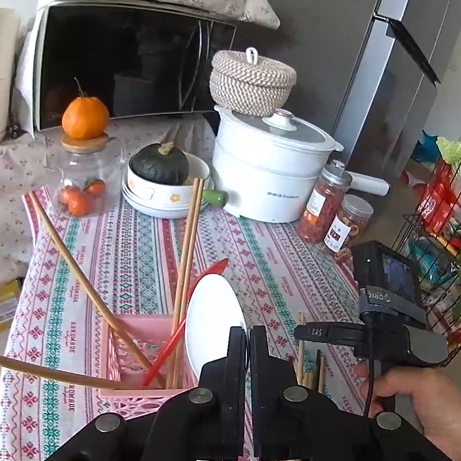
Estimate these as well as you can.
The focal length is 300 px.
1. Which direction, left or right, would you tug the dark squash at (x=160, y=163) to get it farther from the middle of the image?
Left
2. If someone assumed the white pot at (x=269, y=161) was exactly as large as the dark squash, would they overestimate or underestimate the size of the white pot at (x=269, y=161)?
Underestimate
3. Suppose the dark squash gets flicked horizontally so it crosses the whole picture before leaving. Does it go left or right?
Right
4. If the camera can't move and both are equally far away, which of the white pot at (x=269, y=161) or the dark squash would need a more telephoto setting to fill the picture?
The dark squash
